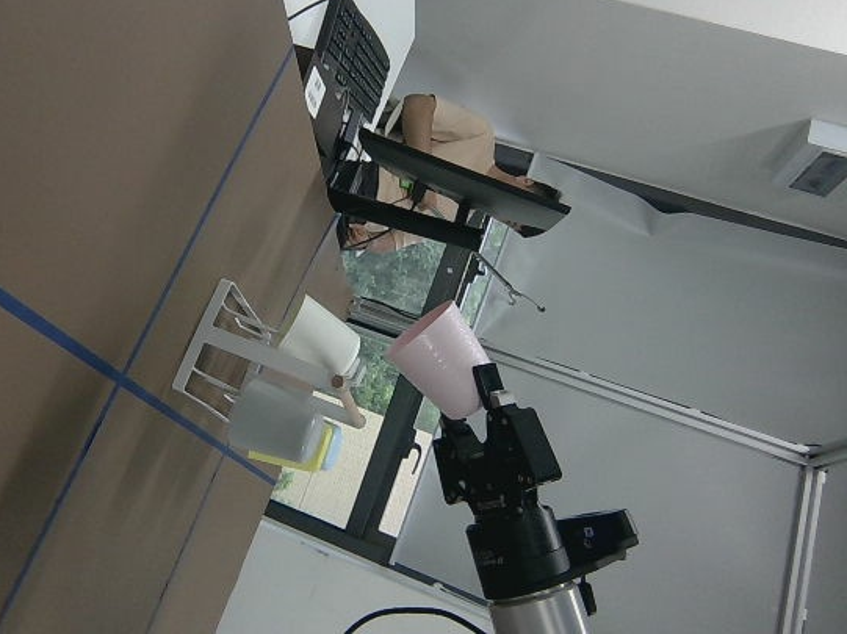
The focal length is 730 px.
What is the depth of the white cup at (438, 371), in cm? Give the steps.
Actual span: about 6.7 cm
Endpoints: (420, 390), (473, 337)
Apparent span = sqrt((473 - 420)^2 + (390 - 337)^2) = 75 px
Distance = focal length * actual span / apparent span = 730 * 6.7 / 75 = 65.2 cm
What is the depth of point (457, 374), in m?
0.64
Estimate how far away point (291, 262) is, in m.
1.04
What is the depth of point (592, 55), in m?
2.42
